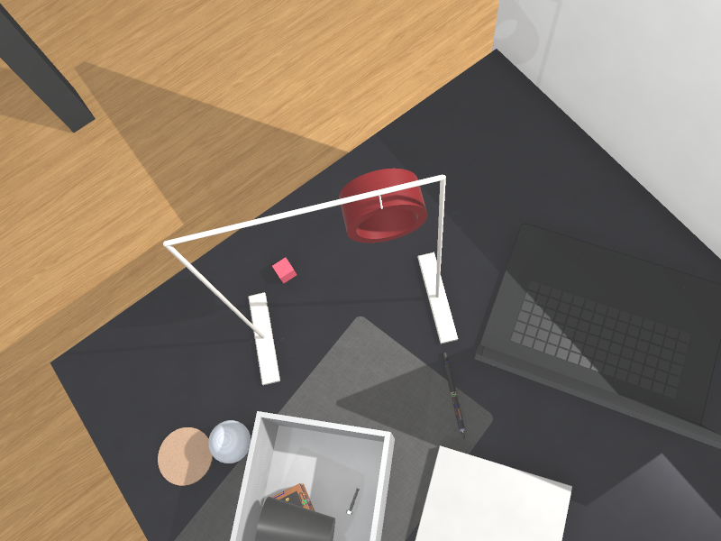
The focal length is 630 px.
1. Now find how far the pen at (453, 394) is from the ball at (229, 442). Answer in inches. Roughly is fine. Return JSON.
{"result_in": 14}
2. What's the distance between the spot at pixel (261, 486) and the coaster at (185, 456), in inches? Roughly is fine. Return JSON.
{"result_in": 6}
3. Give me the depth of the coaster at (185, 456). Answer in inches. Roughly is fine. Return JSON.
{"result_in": 41}
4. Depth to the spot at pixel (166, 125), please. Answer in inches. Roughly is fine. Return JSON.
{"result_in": 83}
